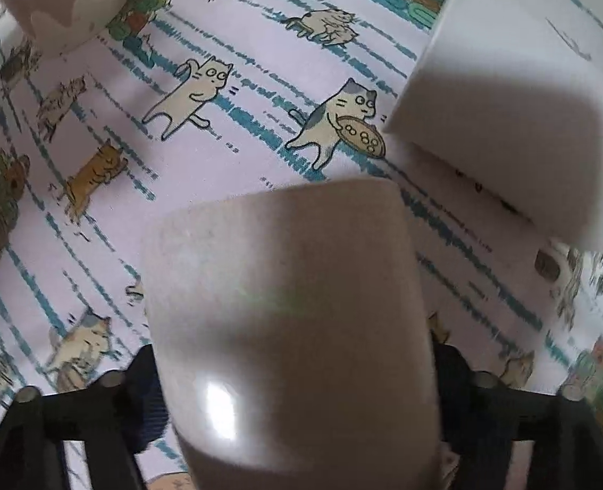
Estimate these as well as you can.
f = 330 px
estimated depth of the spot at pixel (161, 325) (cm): 7.1
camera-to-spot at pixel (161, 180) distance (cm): 13.5
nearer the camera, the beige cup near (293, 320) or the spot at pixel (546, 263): beige cup near (293, 320)
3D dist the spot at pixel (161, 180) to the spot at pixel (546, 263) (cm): 19.1
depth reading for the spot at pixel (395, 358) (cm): 6.7
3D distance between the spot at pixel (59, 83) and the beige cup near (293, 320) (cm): 20.8
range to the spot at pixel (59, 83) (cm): 14.5
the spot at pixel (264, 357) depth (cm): 6.3
